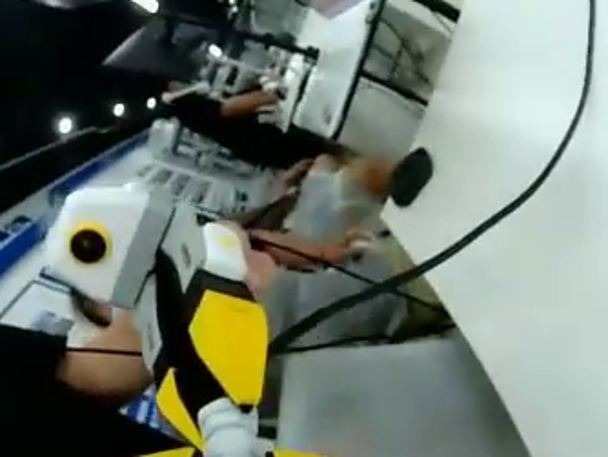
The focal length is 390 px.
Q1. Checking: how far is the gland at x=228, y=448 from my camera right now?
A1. Approx. 4.0 inches.

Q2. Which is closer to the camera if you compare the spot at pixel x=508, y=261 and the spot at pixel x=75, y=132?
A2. The spot at pixel x=508, y=261.

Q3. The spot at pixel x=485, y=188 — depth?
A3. Approx. 16.0 inches.

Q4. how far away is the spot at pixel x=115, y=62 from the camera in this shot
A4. Approx. 44.2 inches.

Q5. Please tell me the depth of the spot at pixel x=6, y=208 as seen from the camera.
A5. Approx. 89.0 inches.

